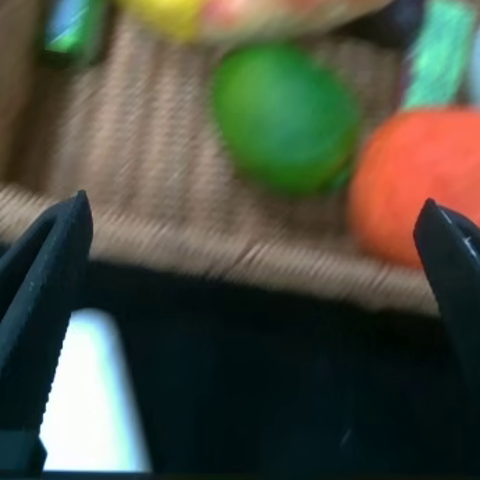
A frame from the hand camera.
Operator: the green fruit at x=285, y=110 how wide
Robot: approx. 6.6 centimetres
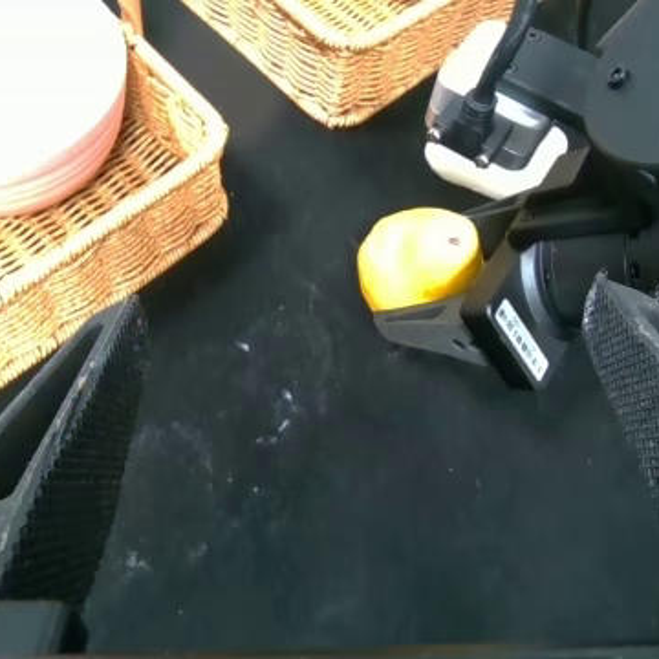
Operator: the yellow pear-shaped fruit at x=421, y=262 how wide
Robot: approx. 6.1 centimetres
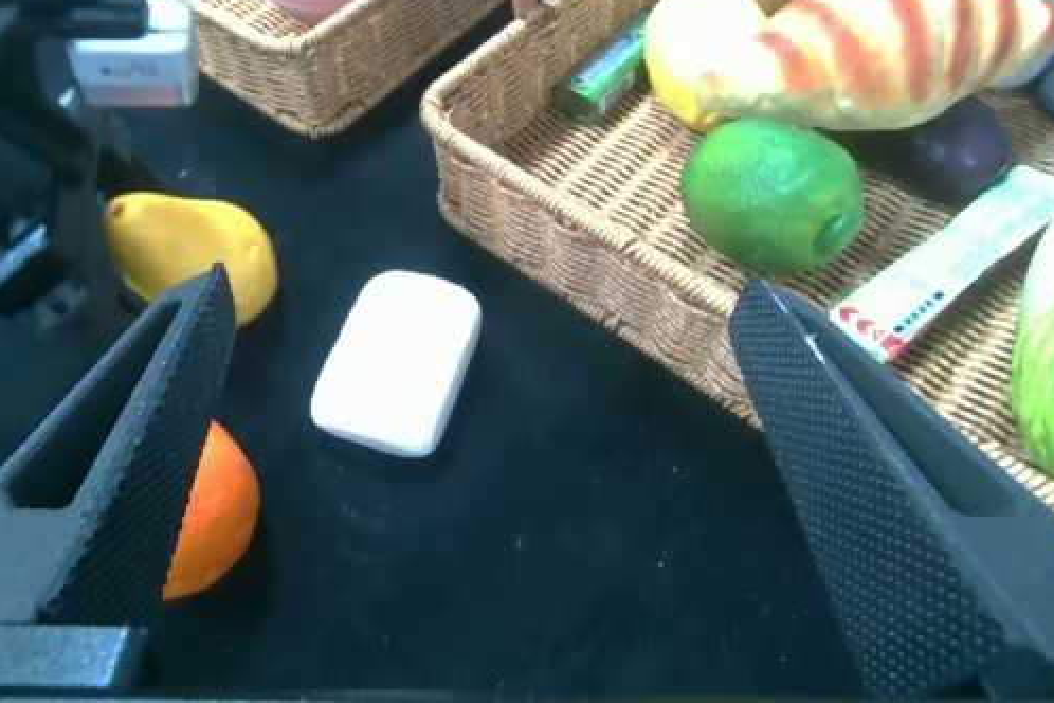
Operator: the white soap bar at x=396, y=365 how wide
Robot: approx. 6.0 centimetres
